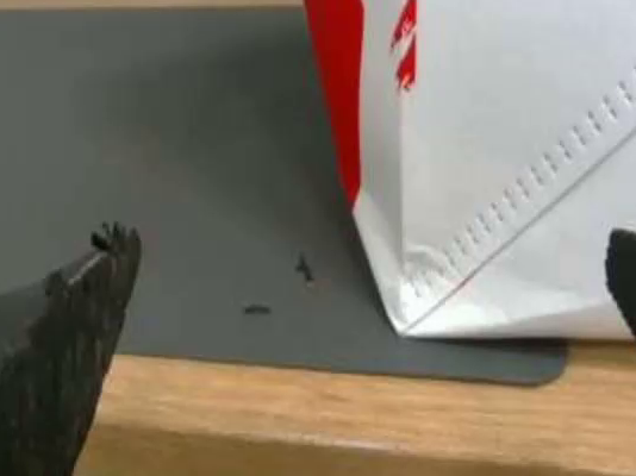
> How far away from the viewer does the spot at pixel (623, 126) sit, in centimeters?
About 17.8 centimeters
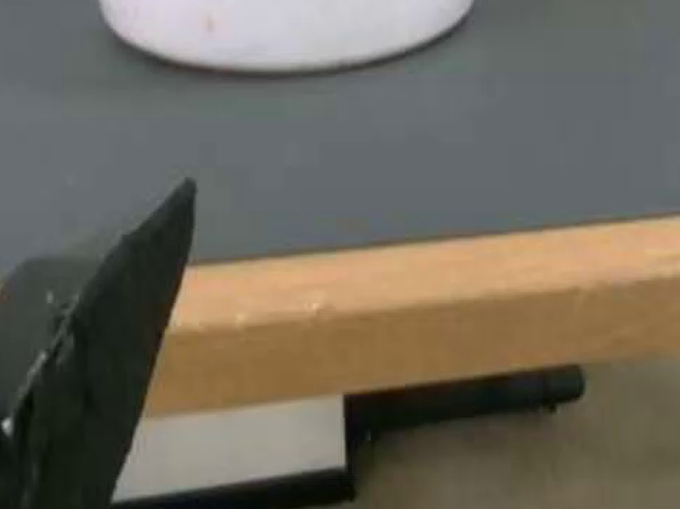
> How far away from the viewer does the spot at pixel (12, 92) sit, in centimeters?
About 30.5 centimeters
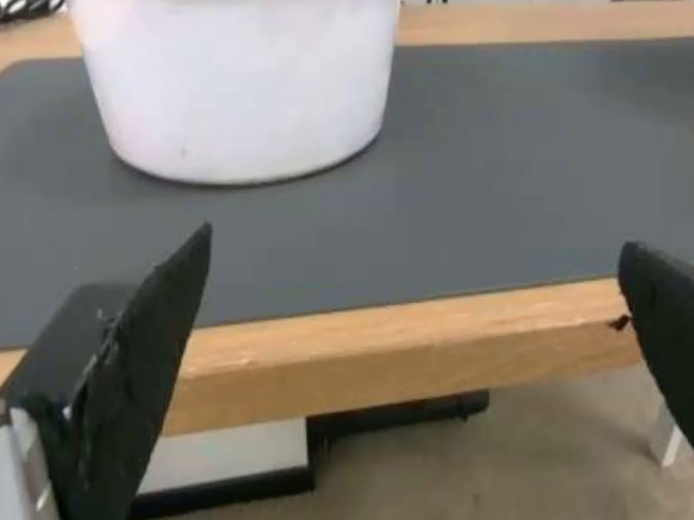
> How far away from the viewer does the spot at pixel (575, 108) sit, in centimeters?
About 43.6 centimeters
